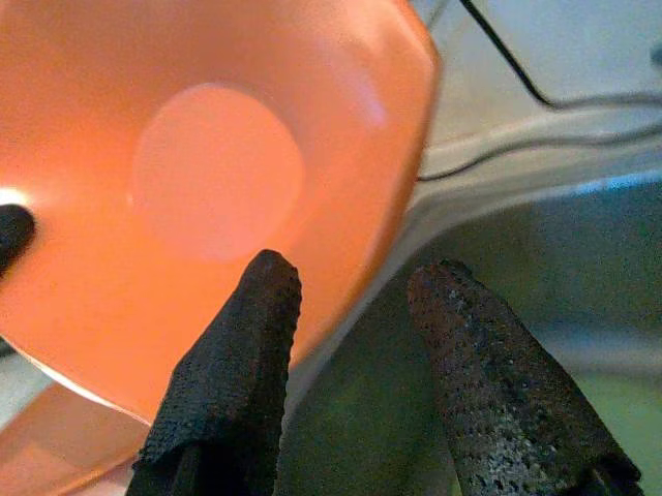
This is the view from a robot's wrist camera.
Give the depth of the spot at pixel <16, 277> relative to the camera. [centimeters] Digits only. 18.5
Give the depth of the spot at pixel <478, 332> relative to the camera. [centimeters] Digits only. 7.1
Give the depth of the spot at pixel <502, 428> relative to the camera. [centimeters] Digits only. 6.0
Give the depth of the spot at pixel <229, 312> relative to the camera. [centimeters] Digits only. 7.3
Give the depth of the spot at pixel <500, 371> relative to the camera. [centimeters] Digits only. 6.4
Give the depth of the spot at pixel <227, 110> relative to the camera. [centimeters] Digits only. 21.9
